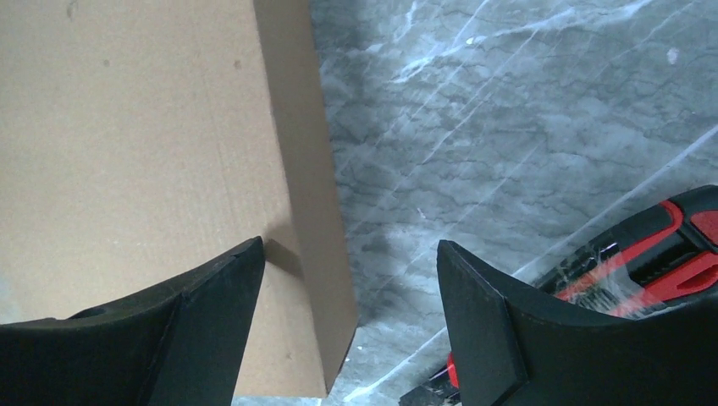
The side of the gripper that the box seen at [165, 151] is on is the left.
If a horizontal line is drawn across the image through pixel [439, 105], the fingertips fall below it.
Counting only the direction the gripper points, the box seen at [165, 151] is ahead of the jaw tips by 3.5 cm.
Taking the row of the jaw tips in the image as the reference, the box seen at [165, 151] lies above it.
